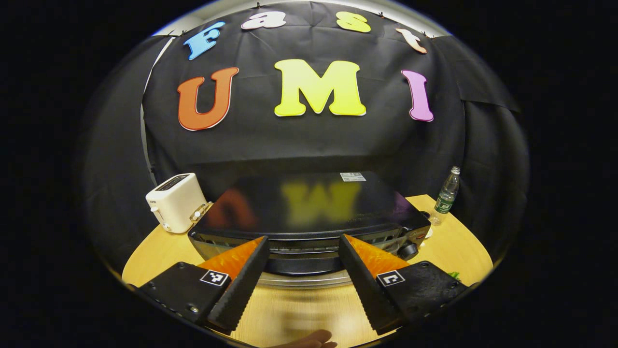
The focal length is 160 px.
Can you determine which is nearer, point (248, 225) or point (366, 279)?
point (366, 279)

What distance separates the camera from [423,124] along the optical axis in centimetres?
52.5

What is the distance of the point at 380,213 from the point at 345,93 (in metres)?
0.514

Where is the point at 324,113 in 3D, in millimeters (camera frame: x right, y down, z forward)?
(62, -262, 509)

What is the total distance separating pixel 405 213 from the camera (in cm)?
17.8

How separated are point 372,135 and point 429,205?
1.334 feet

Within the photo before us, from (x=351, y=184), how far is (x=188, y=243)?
495 mm

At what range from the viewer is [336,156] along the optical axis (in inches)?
22.35

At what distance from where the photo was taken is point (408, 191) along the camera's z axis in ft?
2.200

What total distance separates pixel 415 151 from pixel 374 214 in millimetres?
608

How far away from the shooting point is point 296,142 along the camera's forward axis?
0.541m

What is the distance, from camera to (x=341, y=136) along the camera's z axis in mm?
541

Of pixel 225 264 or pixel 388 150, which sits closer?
pixel 225 264

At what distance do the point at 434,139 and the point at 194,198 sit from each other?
1109 mm

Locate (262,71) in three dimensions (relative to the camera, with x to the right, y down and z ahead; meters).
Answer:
(-0.175, -0.474, 0.446)

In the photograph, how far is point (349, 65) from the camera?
1.453ft

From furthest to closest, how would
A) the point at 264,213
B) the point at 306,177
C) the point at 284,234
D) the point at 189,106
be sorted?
the point at 189,106 → the point at 306,177 → the point at 264,213 → the point at 284,234

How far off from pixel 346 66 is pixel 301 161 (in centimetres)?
48.5

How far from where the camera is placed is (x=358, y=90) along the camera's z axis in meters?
0.480

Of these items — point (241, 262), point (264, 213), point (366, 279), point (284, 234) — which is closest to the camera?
point (366, 279)

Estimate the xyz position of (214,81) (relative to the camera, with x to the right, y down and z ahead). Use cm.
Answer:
(-38.7, -45.8, 43.5)

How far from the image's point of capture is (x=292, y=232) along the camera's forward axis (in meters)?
0.161
